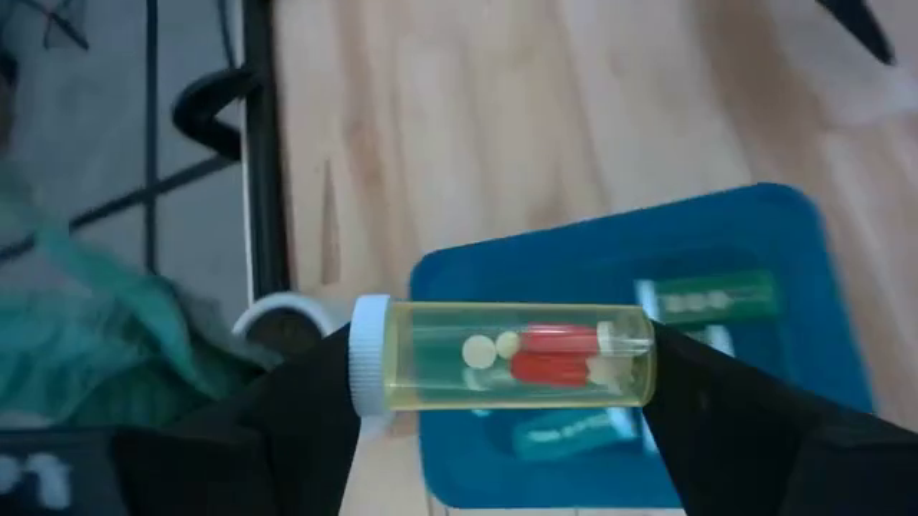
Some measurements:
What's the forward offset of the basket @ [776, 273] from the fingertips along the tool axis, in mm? 109mm
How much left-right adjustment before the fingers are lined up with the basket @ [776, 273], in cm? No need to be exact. 14cm to the right
